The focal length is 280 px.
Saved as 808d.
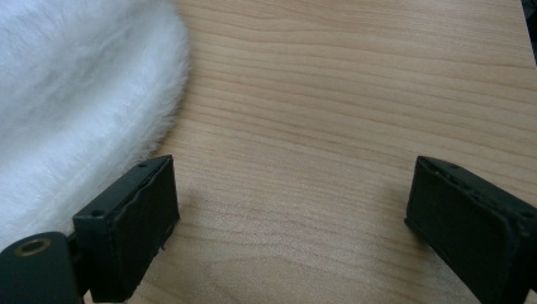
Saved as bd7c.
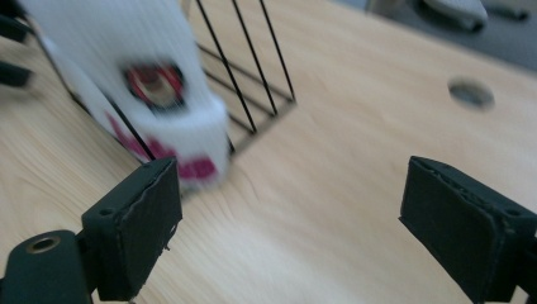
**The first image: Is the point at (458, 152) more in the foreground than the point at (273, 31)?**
Yes

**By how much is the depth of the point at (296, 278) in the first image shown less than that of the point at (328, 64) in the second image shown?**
254 millimetres

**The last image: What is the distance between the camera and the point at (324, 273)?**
198 millimetres

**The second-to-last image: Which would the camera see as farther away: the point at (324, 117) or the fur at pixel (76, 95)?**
The point at (324, 117)

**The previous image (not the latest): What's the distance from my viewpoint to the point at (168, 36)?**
121 millimetres

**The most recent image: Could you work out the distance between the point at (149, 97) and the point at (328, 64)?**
236 millimetres

